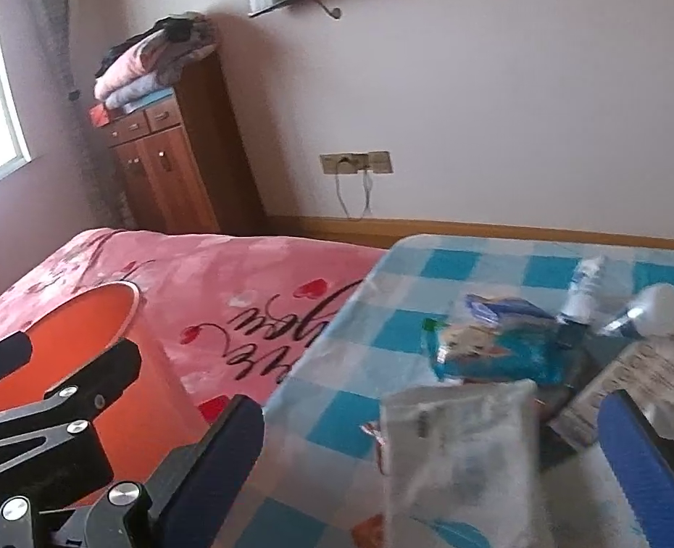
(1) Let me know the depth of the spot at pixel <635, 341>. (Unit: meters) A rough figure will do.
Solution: 0.26 m
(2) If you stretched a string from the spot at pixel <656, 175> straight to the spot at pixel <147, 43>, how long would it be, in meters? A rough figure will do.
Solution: 1.99 m
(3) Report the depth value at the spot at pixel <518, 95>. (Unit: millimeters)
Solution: 1247 mm
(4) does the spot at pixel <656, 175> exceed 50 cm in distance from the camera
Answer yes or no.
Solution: Yes
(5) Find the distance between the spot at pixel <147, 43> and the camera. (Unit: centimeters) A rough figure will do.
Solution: 159 cm
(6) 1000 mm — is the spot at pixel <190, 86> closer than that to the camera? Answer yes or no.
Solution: No
